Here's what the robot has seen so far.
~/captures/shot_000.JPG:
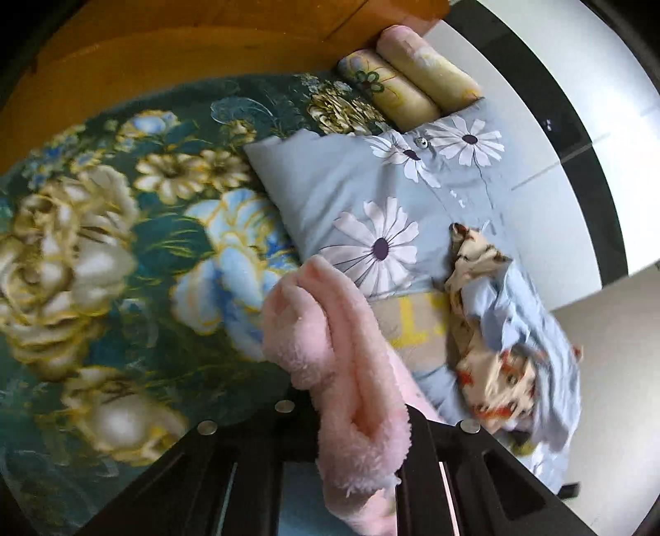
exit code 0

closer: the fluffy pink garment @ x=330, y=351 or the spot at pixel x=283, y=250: the fluffy pink garment @ x=330, y=351
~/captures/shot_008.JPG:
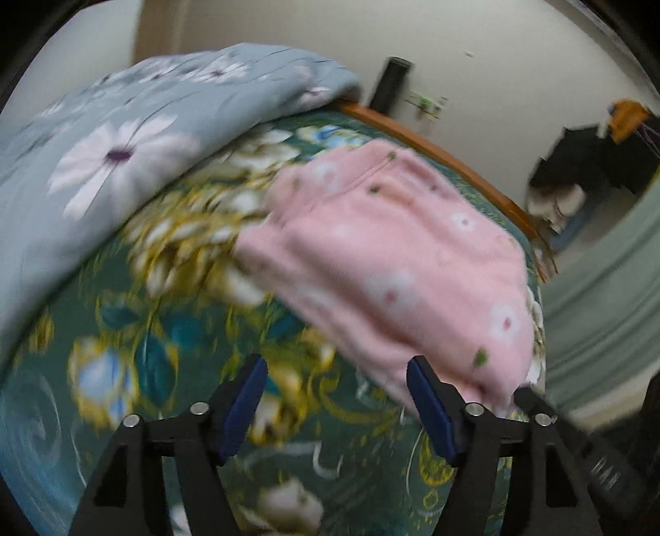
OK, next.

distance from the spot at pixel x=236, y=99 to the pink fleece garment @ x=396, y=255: 0.336 meters
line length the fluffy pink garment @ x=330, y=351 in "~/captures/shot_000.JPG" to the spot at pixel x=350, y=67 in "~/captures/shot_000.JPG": 0.891 meters
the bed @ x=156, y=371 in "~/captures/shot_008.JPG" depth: 0.152 meters
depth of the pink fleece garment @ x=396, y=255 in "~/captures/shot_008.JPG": 0.191 meters
